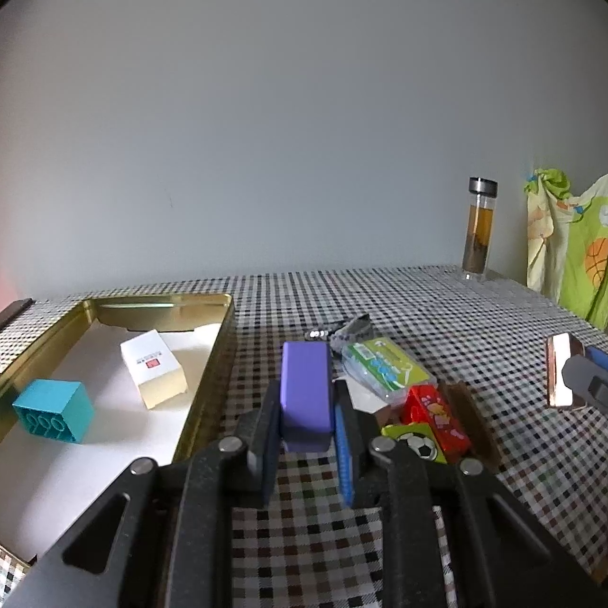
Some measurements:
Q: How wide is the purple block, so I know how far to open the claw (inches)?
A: Maybe 0.7 inches.
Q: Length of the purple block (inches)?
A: About 1.7 inches, I think.
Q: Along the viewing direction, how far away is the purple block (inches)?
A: Looks like 4.2 inches.
